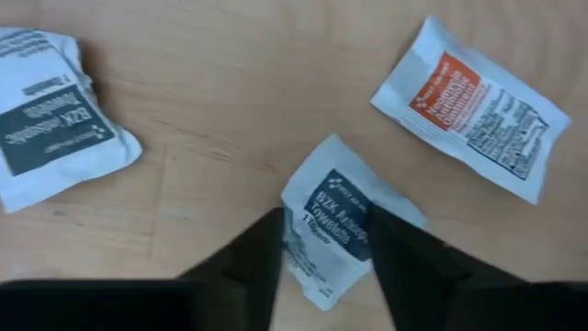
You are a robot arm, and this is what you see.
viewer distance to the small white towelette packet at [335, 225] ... 4.3 inches
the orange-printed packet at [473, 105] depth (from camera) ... 3.8 inches
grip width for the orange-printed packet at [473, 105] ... 1.2 inches
